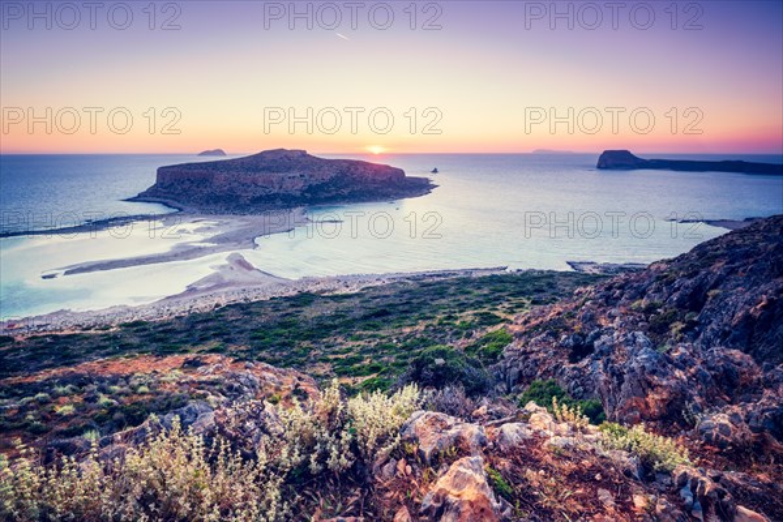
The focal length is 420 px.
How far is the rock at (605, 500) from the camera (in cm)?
482.0
